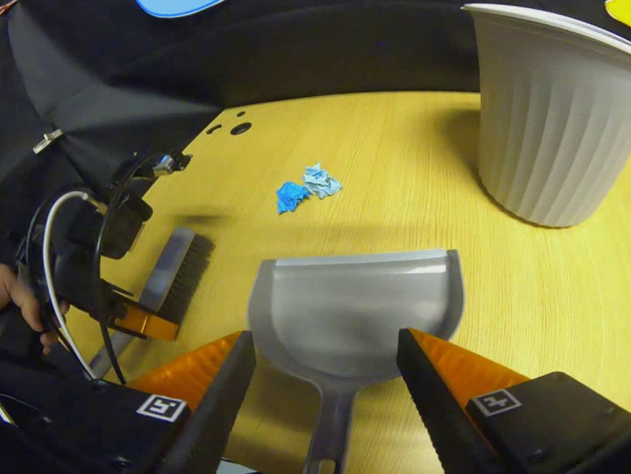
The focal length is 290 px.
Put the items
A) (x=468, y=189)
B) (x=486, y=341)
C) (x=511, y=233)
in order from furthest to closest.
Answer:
1. (x=468, y=189)
2. (x=511, y=233)
3. (x=486, y=341)

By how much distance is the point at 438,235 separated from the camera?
0.298m

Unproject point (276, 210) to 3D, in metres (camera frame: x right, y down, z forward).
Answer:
(-0.054, -0.042, 0.391)

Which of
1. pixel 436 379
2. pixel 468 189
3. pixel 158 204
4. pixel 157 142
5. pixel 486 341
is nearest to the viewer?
pixel 436 379

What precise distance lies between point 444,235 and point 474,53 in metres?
0.398

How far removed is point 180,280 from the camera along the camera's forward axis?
1.134 feet

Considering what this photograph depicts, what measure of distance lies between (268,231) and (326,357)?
19.5 cm

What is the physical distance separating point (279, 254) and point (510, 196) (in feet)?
0.911

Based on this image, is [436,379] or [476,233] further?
[476,233]

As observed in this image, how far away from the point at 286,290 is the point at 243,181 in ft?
0.816

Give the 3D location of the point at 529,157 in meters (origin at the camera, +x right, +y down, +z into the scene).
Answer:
(0.198, -0.078, 0.200)

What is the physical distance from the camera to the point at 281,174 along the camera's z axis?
44.1 cm

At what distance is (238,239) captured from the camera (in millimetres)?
370

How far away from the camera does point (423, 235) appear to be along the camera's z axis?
0.994 feet

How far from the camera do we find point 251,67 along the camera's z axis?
1.683 ft

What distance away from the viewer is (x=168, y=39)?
42.2cm

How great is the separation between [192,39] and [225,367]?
2.176 ft

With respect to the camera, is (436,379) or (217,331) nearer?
(436,379)

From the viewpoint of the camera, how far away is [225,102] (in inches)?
25.12

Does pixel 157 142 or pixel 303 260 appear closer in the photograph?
pixel 303 260

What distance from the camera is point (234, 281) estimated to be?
32.6 centimetres

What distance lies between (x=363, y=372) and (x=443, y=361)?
0.137m

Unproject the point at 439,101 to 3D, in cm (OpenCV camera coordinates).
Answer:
(25.0, -30.3, 47.6)
